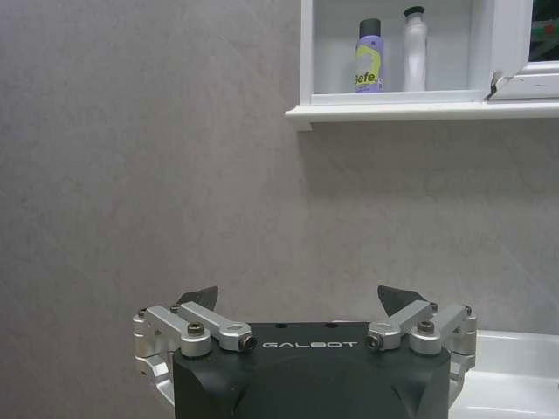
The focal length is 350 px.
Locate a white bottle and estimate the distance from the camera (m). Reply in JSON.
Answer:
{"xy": [415, 49], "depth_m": 0.549}

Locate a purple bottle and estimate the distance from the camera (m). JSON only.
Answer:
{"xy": [370, 57], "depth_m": 0.539}

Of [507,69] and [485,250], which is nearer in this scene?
[507,69]

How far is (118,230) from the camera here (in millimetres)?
735

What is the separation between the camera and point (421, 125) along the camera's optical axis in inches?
23.97

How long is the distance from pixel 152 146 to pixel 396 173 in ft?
1.607

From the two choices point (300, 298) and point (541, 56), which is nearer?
point (541, 56)

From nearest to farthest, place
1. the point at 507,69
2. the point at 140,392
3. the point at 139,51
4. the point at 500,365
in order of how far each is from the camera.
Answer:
1. the point at 507,69
2. the point at 500,365
3. the point at 139,51
4. the point at 140,392

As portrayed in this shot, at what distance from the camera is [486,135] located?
0.591 meters

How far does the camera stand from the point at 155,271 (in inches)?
28.66

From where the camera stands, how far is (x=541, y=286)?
1.959 feet

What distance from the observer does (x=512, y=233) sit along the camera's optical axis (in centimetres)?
59.7

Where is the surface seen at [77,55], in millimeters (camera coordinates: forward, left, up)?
(717, 434, 337)

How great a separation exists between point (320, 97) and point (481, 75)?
0.809 ft

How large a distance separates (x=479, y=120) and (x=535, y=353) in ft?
1.366

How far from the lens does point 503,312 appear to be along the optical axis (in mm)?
612

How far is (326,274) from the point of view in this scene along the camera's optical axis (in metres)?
0.662

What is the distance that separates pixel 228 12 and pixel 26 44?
18.02 inches

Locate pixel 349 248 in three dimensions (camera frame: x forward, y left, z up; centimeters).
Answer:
(65.0, -12.9, -6.5)
